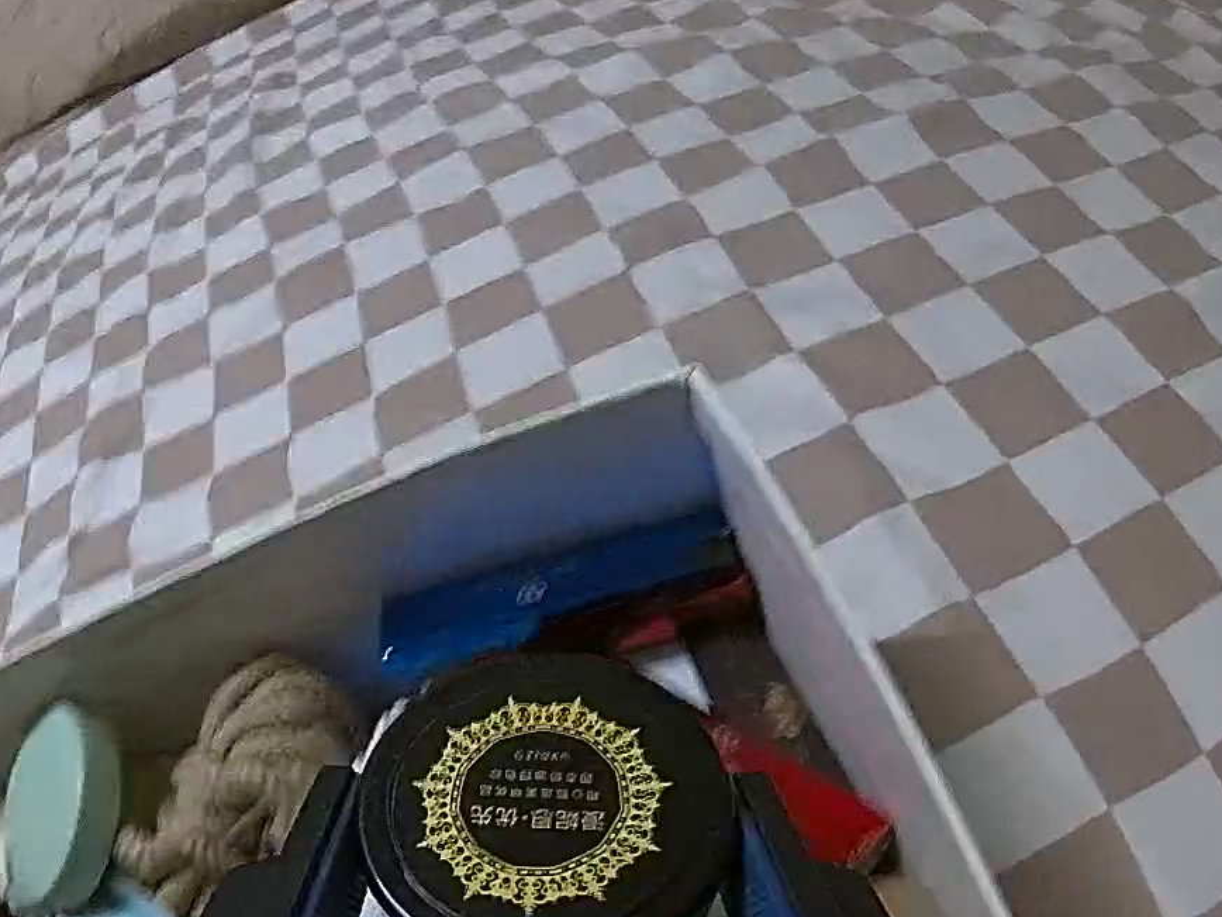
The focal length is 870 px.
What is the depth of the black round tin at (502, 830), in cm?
10.8
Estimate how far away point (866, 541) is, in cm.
25.4
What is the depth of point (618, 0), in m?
0.494
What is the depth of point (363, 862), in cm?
10.8
